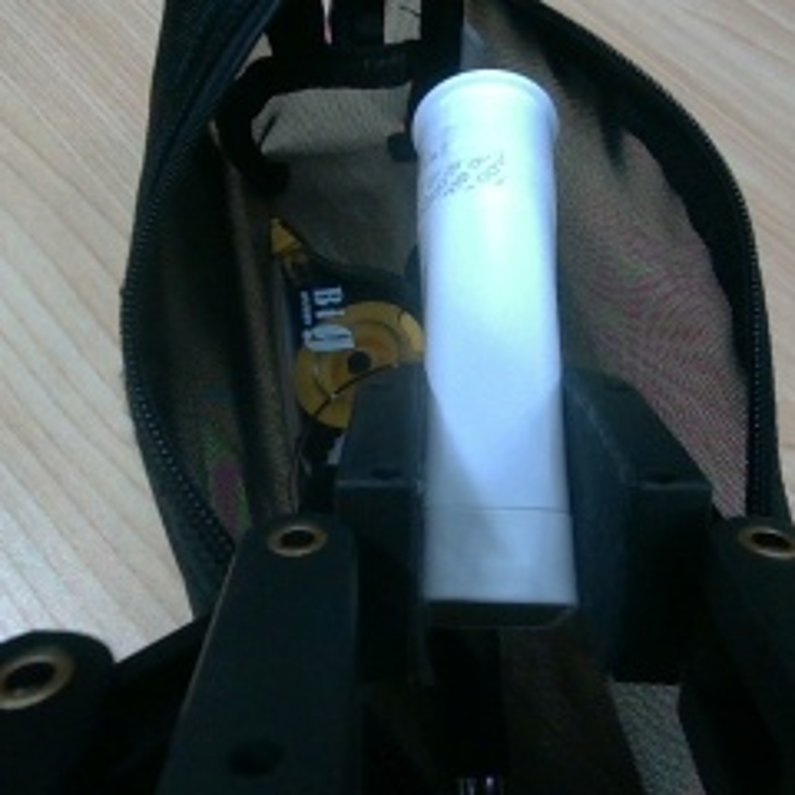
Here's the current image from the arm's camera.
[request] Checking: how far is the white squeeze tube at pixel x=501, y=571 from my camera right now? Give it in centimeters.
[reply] 9.0
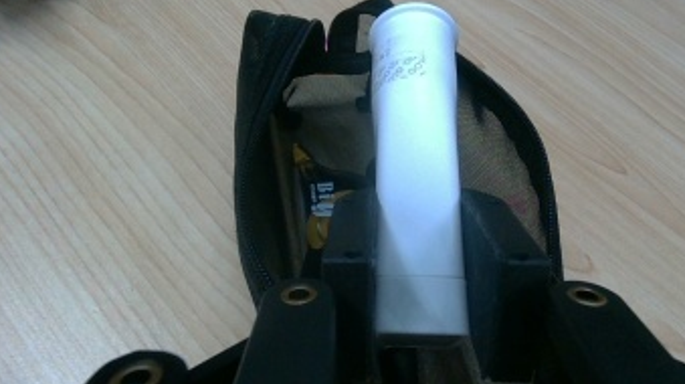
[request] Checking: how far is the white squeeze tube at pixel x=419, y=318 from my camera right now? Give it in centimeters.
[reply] 9.0
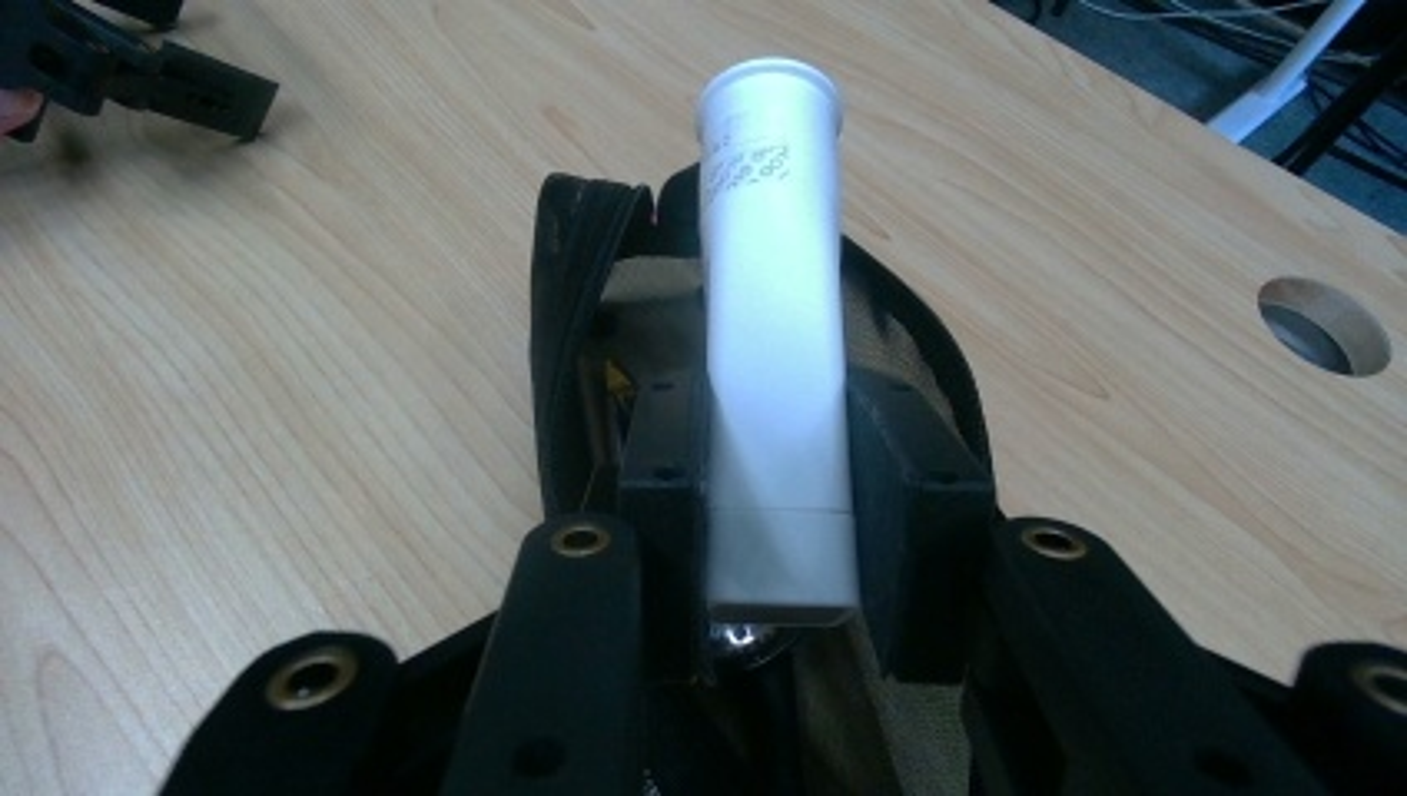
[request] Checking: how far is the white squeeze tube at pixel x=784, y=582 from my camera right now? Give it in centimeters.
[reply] 8.8
